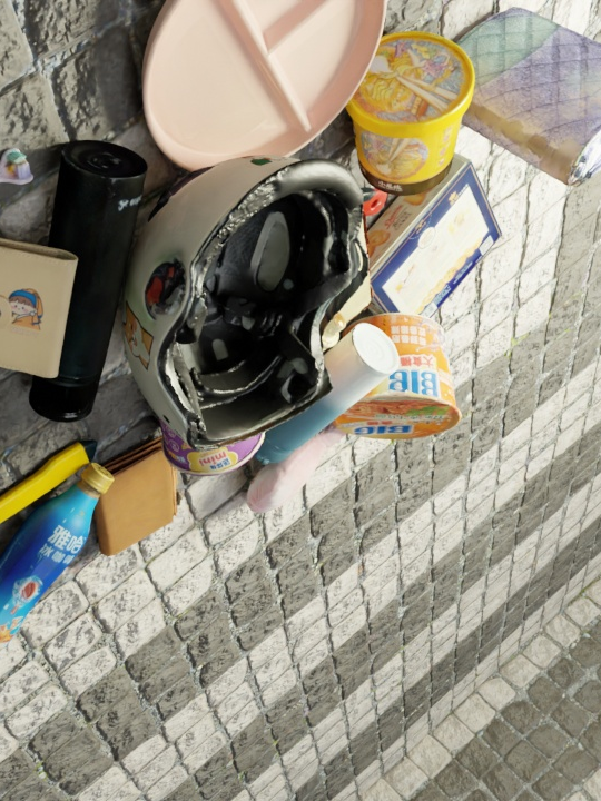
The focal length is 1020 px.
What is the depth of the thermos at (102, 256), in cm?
87.1
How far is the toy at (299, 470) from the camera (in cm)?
127.0
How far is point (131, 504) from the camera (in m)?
1.11
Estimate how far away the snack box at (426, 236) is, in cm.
119.4
